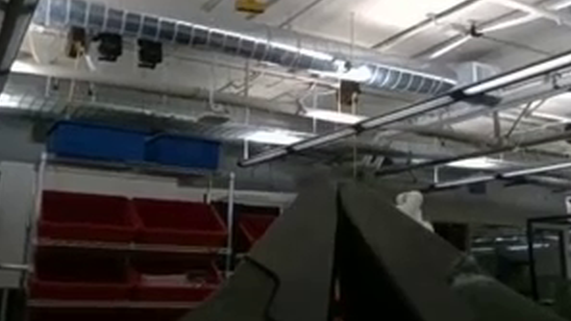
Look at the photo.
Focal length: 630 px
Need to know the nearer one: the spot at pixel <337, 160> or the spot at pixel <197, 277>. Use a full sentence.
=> In this photo, of the spot at pixel <337, 160> and the spot at pixel <197, 277>, the one closer to the camera is the spot at pixel <197, 277>.
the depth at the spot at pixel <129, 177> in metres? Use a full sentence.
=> The spot at pixel <129, 177> sits 3.76 metres from the camera.
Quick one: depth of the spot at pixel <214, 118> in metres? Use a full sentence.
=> The distance between the lens and the spot at pixel <214, 118> is 4.98 metres.
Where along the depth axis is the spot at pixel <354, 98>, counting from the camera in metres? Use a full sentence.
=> The scene depth at the spot at pixel <354, 98> is 5.27 metres.
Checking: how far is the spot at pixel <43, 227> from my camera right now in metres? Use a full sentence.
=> From the viewpoint of this photo, the spot at pixel <43, 227> is 3.43 metres away.
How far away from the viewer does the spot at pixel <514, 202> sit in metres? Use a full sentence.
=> The distance from the camera to the spot at pixel <514, 202> comes out to 5.63 metres.
